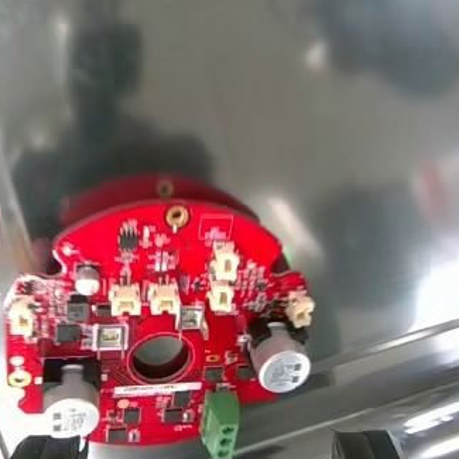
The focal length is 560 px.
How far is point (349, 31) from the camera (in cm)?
16.7
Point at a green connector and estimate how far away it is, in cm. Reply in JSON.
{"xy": [221, 413], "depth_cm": 17.5}
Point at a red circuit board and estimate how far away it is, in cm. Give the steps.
Location: (178, 243)
Edge pixels: (6, 321), (250, 321)
Size in the image = 250 - 6 = 244 px
Physical size ≈ 7.1 cm
Depth = focal length · physical size / size in the image = 560 · 7.1 / 244 = 16.3 cm
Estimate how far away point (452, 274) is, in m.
0.20
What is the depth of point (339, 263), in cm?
18.7
